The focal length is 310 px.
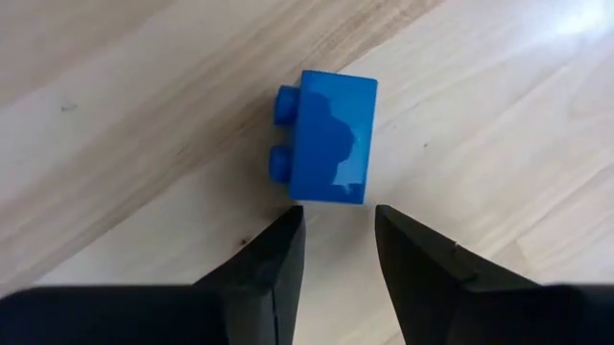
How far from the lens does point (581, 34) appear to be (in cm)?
11.7

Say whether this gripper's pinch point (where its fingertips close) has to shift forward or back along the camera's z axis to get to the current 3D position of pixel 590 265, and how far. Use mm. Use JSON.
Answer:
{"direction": "forward", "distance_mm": 19}

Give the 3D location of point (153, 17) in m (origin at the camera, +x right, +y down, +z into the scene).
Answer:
(-0.046, -0.047, 0.094)

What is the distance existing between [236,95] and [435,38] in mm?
72

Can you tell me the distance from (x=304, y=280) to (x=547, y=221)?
0.099 meters

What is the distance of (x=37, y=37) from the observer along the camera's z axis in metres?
0.089

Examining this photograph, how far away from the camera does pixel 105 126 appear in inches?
3.71

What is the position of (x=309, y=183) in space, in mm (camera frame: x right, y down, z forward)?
(1, 2, 73)

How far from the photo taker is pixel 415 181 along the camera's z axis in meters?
0.112

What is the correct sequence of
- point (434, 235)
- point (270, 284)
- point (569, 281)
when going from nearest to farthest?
point (270, 284) < point (434, 235) < point (569, 281)

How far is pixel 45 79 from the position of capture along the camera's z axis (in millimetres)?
91

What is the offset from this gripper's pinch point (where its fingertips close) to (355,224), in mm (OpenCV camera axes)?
(7, 0, 1)

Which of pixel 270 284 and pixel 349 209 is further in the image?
pixel 349 209

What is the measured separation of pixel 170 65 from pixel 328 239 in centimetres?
7.6

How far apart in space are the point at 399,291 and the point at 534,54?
0.335 ft

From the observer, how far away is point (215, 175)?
0.101 metres

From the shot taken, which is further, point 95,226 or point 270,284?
point 95,226

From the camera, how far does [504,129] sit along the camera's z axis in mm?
116

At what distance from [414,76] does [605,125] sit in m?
0.084

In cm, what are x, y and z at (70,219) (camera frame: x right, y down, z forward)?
(-7.3, 1.4, 9.5)

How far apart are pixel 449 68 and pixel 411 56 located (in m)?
0.015

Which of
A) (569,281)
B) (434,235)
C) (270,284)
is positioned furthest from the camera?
(569,281)

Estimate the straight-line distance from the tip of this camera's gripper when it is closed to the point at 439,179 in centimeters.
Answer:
4.2

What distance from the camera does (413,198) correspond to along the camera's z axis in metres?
0.112

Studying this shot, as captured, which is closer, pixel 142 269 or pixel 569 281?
pixel 142 269

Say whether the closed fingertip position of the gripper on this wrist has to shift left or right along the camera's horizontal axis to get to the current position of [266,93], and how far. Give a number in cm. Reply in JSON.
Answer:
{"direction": "left", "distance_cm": 2.3}

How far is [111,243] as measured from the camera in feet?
0.321
